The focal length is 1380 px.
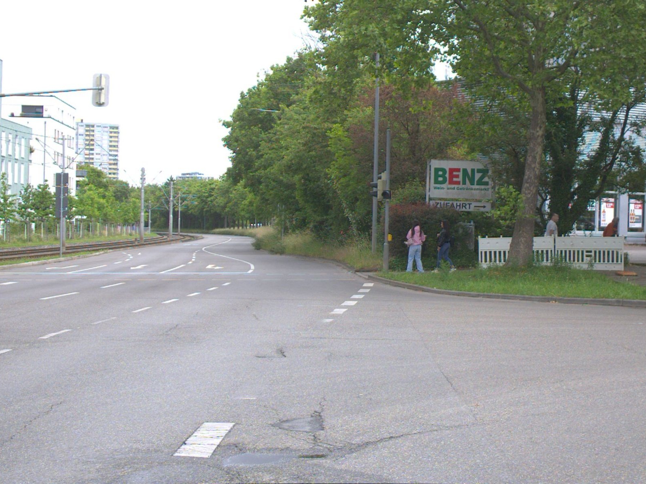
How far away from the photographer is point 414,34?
119 feet

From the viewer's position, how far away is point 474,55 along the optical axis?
36.6 metres

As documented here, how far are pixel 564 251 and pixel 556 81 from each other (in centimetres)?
519

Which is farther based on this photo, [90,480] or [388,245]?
[388,245]

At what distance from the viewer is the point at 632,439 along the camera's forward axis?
32.4 ft

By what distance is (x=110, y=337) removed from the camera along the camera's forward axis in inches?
715

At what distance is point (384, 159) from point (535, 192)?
514 inches

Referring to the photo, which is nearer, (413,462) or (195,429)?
(413,462)

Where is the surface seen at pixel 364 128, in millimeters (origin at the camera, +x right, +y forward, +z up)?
(1487, 49886, 4080)

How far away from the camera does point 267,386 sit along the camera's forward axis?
13.0 metres

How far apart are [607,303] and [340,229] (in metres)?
40.4

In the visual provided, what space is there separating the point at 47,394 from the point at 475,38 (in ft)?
89.4

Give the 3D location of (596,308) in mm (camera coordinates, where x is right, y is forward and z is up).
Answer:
(5275, 26736, -1277)

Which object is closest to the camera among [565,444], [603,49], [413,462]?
[413,462]

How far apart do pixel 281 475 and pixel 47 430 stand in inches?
97.1

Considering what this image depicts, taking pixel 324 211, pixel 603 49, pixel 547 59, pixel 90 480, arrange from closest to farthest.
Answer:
1. pixel 90 480
2. pixel 603 49
3. pixel 547 59
4. pixel 324 211

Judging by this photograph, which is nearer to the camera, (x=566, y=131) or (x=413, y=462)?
(x=413, y=462)

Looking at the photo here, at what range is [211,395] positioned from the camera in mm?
12150

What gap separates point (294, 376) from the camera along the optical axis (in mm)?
13842

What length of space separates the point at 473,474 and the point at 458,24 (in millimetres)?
29551

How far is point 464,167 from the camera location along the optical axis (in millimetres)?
45291

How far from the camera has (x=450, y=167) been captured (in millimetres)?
45315

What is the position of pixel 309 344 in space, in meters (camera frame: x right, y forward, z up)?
(-0.18, 17.40, -1.29)
